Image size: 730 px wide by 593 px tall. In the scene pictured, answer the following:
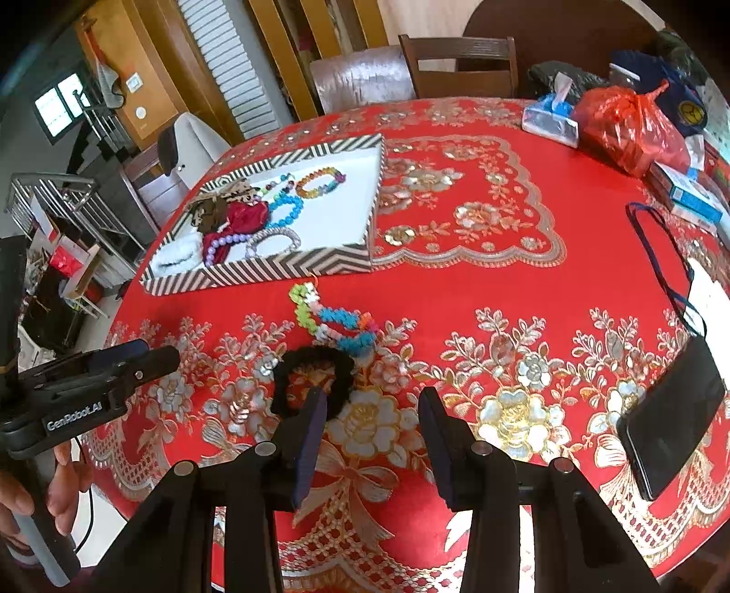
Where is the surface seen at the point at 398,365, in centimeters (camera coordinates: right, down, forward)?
(2.1, 2.9, 19.8)

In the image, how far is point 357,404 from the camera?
0.623 ft

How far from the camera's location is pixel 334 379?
0.203 metres

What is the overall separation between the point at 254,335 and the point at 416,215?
0.651ft

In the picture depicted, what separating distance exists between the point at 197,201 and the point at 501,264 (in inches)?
17.27

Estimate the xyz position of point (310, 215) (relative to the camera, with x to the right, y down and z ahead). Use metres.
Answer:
(-0.067, -0.126, 0.308)

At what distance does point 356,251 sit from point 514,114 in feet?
1.612

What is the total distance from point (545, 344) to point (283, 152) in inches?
21.06

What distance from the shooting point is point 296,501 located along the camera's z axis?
65 mm

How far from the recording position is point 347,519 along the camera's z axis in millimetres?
151

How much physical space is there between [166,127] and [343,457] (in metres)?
1.160

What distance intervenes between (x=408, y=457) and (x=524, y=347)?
11.2 centimetres

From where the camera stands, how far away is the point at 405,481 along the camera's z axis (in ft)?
0.516

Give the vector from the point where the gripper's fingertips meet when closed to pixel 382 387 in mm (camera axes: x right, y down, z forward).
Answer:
(9, 7, 63)

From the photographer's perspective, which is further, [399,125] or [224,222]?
[399,125]

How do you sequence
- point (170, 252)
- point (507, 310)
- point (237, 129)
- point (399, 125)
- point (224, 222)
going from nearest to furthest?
point (507, 310) → point (170, 252) → point (224, 222) → point (399, 125) → point (237, 129)

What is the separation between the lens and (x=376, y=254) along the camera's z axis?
0.255 metres

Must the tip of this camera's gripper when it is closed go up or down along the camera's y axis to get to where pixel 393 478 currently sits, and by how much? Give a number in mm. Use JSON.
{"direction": "down", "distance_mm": 62}

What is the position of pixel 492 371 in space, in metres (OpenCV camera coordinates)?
(0.086, 0.033, 0.179)

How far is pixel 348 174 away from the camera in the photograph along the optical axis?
0.340 meters

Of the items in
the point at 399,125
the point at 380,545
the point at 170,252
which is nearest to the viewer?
the point at 380,545

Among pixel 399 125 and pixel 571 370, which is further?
pixel 399 125

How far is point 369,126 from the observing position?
1.424 ft

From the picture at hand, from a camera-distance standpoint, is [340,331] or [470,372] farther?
[340,331]

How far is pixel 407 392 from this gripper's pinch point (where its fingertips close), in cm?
6.4

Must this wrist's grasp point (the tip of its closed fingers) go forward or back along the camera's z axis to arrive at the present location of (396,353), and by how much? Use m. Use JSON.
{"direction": "forward", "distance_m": 0.074}

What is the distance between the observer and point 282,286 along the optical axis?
26.2cm
